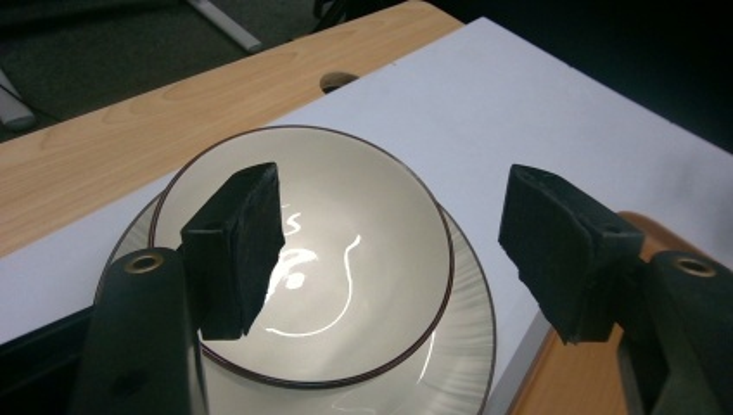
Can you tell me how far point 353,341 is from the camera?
0.19 metres

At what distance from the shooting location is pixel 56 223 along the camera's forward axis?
0.22 metres

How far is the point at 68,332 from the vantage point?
0.06 m

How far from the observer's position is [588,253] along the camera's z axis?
0.07m

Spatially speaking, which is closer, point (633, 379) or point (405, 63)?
point (633, 379)

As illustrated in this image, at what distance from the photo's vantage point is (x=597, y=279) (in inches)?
2.86

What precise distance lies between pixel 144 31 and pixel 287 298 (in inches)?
64.45

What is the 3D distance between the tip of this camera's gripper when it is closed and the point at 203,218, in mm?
50

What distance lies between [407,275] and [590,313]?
108mm

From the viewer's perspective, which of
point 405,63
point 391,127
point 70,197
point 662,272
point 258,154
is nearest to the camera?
point 662,272

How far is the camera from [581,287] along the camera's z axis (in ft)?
0.24

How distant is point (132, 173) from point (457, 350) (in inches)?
9.21

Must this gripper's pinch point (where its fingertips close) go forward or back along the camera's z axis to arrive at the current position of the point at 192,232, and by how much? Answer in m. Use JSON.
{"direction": "back", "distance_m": 0.037}

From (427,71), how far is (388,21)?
13.2cm

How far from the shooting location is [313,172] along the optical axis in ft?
0.63

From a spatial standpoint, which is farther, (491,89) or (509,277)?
(491,89)

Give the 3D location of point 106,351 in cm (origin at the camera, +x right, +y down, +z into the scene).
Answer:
(-3.7, 2.0, 5.2)

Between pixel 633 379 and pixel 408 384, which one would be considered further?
pixel 408 384

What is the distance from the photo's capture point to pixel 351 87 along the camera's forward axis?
1.084ft

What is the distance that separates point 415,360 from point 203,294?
0.461 feet

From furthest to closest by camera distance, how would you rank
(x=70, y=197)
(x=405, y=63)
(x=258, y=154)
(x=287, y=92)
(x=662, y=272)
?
1. (x=405, y=63)
2. (x=287, y=92)
3. (x=70, y=197)
4. (x=258, y=154)
5. (x=662, y=272)

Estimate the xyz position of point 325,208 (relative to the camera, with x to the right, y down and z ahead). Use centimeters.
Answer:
(-2.3, 0.0, 20.9)

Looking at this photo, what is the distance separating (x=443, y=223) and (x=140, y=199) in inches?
6.94

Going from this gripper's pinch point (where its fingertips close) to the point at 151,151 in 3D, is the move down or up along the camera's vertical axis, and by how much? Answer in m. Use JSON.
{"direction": "up", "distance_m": 0.036}

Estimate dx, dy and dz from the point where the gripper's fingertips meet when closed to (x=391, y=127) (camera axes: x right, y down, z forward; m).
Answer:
(0.016, -0.062, 0.201)

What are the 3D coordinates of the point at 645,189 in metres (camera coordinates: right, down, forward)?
(0.252, -0.017, 0.336)

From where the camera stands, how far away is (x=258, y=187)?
0.289 feet
